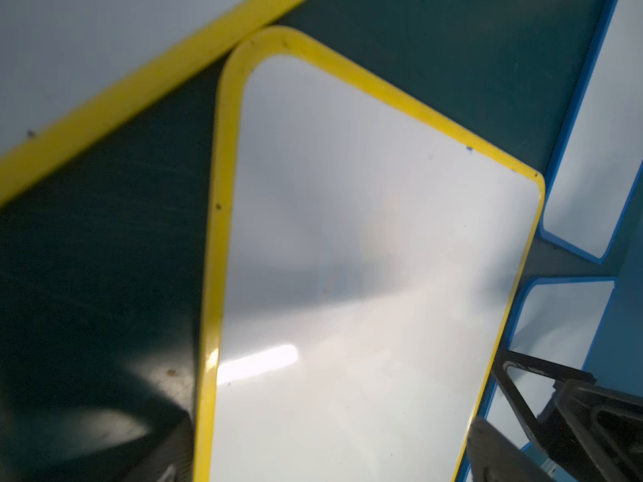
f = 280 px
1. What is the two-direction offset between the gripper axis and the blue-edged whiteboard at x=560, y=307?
The gripper should go 8.9 in right and 2.8 in down.
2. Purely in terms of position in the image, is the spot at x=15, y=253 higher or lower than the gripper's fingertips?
In the image, the spot at x=15, y=253 appears higher than the gripper's fingertips.
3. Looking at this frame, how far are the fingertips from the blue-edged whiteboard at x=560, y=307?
I estimate 11.3 in.
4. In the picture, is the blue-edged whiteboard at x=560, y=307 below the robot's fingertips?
No.
